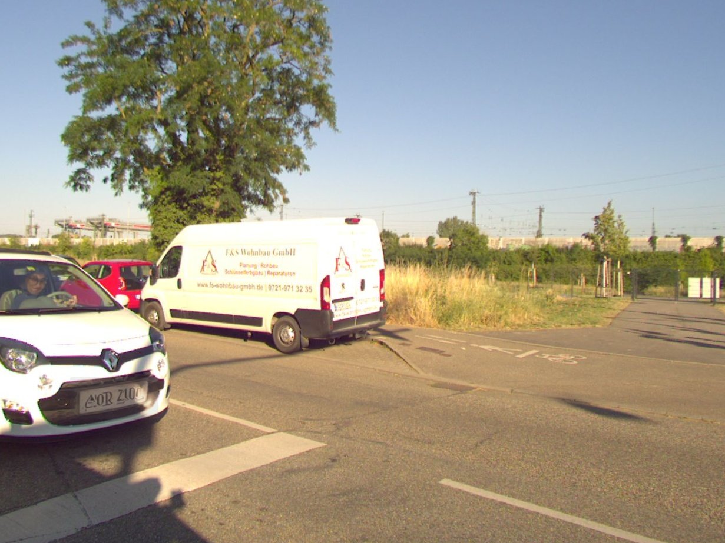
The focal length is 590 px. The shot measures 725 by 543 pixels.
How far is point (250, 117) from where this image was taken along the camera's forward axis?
20705 millimetres

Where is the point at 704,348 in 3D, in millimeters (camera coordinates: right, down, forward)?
(7000, 1525, 13198)

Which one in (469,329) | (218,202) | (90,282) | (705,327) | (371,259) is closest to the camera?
(90,282)

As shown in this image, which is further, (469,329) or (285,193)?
(285,193)

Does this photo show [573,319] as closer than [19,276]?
No

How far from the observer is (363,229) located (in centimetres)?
1142

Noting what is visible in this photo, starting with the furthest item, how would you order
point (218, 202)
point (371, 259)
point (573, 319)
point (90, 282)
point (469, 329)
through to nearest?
1. point (218, 202)
2. point (573, 319)
3. point (469, 329)
4. point (371, 259)
5. point (90, 282)

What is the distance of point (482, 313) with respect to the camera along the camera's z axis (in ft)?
51.4

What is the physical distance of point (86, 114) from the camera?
20.6 m

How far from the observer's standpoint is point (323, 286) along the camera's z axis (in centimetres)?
1031

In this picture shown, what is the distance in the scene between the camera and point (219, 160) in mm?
22060

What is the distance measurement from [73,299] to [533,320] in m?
14.5

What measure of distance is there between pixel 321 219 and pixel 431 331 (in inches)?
183

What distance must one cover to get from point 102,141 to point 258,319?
44.7ft

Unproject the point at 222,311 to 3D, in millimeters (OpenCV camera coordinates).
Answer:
(-2853, 790, 11734)

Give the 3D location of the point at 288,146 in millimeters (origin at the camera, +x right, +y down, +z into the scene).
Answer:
(-3108, -5100, 24319)

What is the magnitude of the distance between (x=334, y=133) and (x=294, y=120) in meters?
4.78

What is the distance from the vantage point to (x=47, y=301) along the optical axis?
223 inches

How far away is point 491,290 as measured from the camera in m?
19.5

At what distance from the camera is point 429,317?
14628 mm

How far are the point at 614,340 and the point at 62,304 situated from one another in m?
12.2

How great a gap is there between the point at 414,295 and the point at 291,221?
614 cm

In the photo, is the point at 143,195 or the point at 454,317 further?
the point at 143,195
